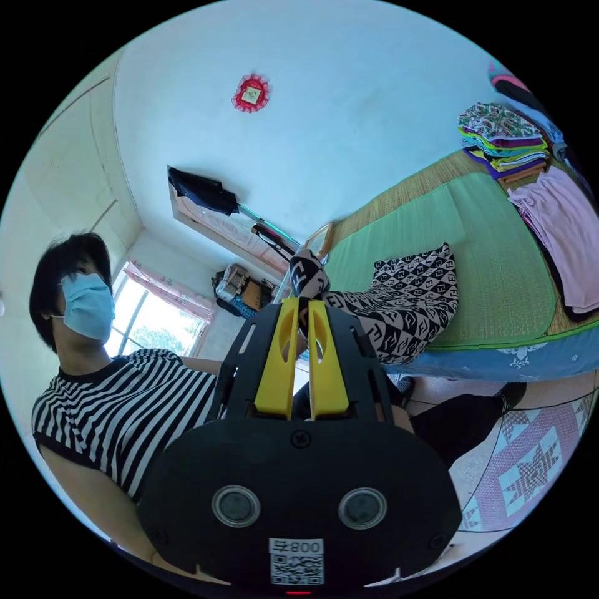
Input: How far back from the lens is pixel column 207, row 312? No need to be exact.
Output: ~146 in
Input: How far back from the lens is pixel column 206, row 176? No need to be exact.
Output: ~56 in
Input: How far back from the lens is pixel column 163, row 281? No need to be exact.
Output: ~128 in
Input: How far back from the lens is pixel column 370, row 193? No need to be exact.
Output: ~46 in
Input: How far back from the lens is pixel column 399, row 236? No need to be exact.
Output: ~31 in
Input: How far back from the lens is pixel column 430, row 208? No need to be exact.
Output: ~26 in
